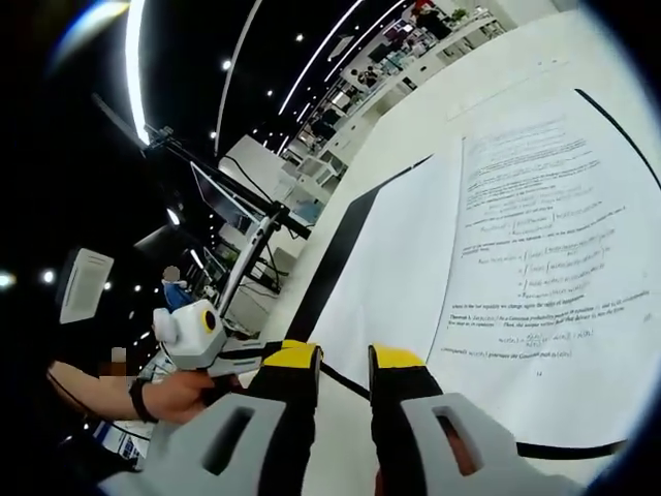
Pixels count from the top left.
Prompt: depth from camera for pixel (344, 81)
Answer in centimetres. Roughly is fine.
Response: The camera is 439cm from pixel (344, 81).

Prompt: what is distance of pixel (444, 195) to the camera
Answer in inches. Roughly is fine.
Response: 8in or so.

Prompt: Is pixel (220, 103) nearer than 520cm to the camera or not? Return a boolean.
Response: True

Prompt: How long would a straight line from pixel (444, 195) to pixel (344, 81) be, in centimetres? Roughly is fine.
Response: It's about 607cm.

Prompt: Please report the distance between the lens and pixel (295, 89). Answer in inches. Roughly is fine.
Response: Somewhere near 170in.

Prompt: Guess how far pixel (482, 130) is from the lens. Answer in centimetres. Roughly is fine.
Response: Roughly 19cm from the viewpoint.

